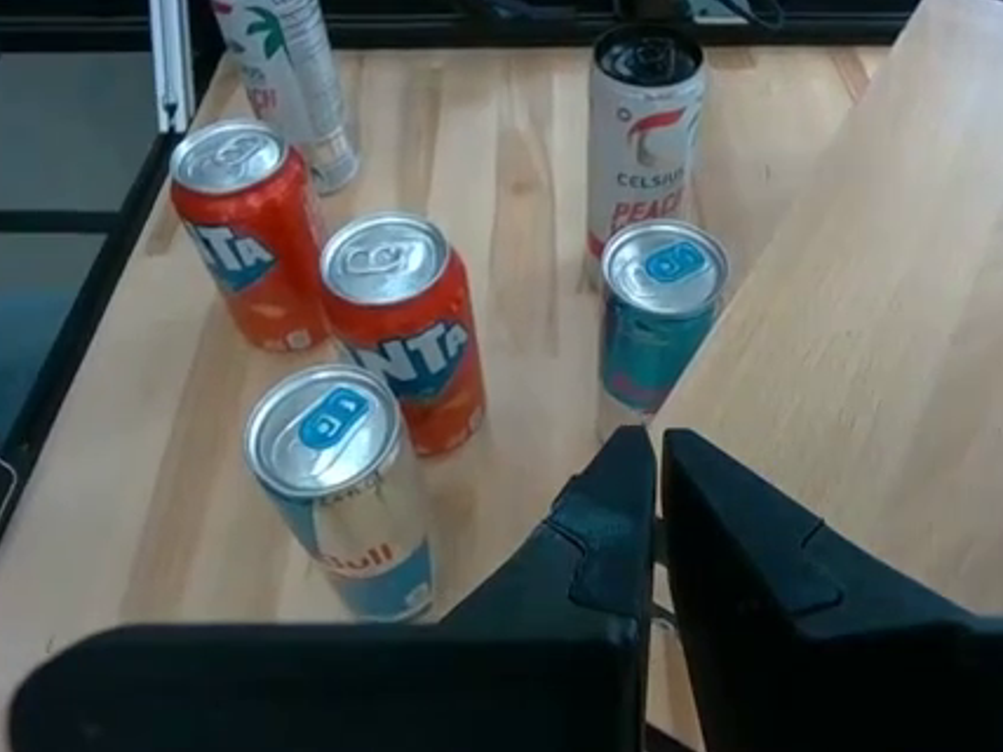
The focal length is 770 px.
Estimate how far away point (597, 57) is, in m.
0.368
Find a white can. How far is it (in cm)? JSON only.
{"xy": [647, 83], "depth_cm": 35.6}
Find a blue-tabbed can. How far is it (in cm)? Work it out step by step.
Position in the image: (330, 457)
Endpoints: (289, 528), (415, 465)
Size in pixels = √((415 - 289)² + (528 - 465)²) = 141 px
Real size ≈ 4.7 cm
Depth = focal length · real size / size in pixels = 770 · 4.7 / 141 = 25.7 cm
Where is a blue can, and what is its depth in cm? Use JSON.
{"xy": [663, 262], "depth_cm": 31.3}
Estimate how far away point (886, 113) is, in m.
0.358
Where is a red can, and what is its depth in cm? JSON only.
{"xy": [240, 182], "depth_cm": 35.4}
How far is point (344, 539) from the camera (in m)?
0.268
